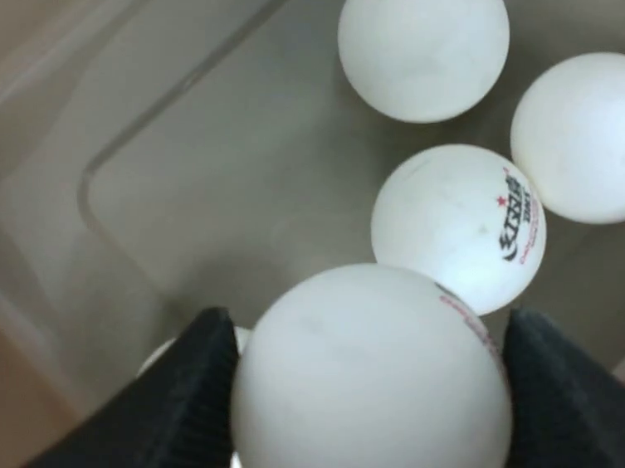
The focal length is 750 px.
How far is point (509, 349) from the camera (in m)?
0.111
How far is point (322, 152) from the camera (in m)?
0.186
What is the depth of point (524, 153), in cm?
16.8
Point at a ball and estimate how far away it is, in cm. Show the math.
Pixel: (422, 31)
Edge pixels: (346, 1), (501, 70)
Size in the image = sqrt((501 - 346)**2 + (70 - 1)**2) = 170 px
True size ~ 3.6 cm
Depth = focal length * true size / size in the image = 750 * 3.6 / 170 = 15.9 cm
